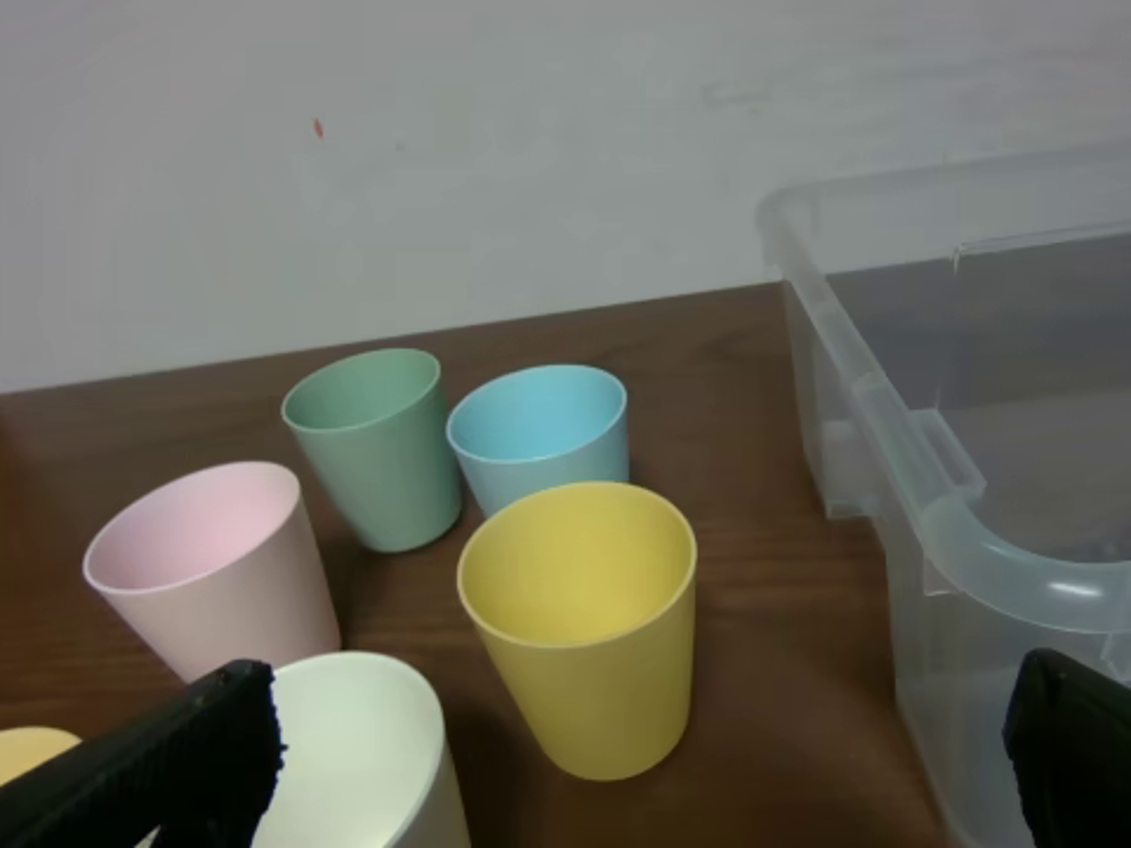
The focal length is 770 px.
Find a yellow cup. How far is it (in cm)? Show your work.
Location: (578, 564)
Edges: (577, 484), (577, 773)
Size in the image = 773 - 484 = 289 px
True size ≈ 10.0 cm
Distance from the camera = focal length * true size / size in the image = 770 * 10.0 / 289 = 26.6 cm
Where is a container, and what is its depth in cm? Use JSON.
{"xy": [1080, 314], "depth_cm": 39.6}
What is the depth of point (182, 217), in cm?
56.0
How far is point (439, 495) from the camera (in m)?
0.38
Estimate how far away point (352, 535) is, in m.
0.41
